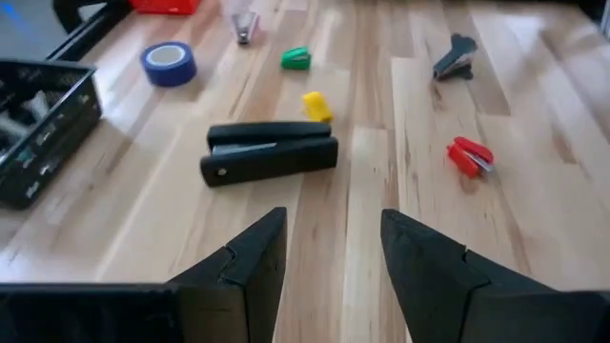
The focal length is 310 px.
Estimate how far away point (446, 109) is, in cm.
35.3
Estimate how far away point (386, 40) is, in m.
0.444
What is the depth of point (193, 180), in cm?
28.7
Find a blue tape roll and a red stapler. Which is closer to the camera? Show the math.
Blue tape roll: at (168, 61), depth ≈ 36.5 cm
Red stapler: at (471, 155), depth ≈ 28.9 cm
Depths: 28.9 < 36.5
Closer to the camera: red stapler
